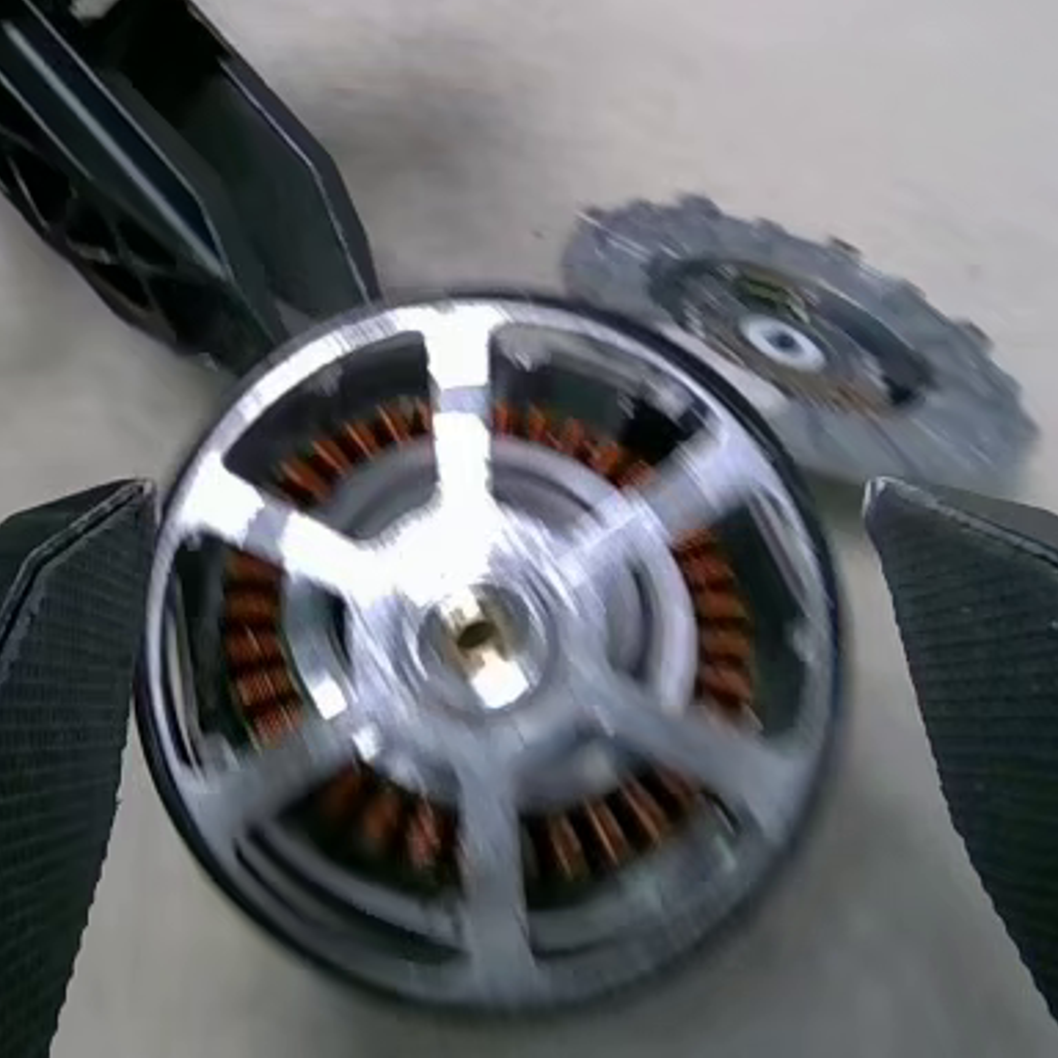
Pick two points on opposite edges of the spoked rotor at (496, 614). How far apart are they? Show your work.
True span ~ 8.0 cm
Edges: (459, 1008), (526, 297)
Span in pixels = sqrt((526 - 459)**2 + (1008 - 297)**2) = 714 px
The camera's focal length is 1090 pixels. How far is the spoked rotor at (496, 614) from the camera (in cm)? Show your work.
Depth = focal length * true span / span in pixels = 1090 * 8.0 / 714 = 12.2 cm
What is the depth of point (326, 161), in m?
0.18
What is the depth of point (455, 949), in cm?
10.6
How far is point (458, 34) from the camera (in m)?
0.28
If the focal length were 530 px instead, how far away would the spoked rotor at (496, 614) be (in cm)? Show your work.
Depth = focal length * true span / span in pixels = 530 * 8.0 / 714 = 5.9 cm
